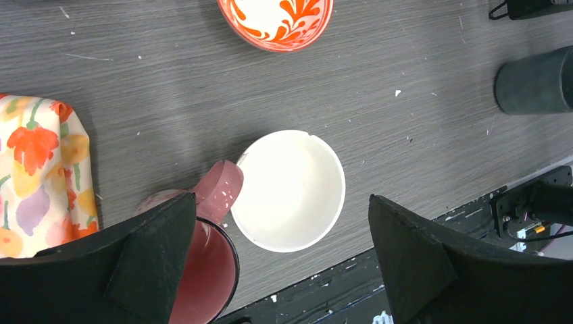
If the image were rotated by two quarter turns, would the orange floral cloth near column 48, row 214 sit on the left or right?
Right
Someone facing the camera is told to glance toward the orange floral cloth near column 48, row 214. With 12 o'clock straight ahead, should they glance nearer 9 o'clock or 3 o'clock?
3 o'clock
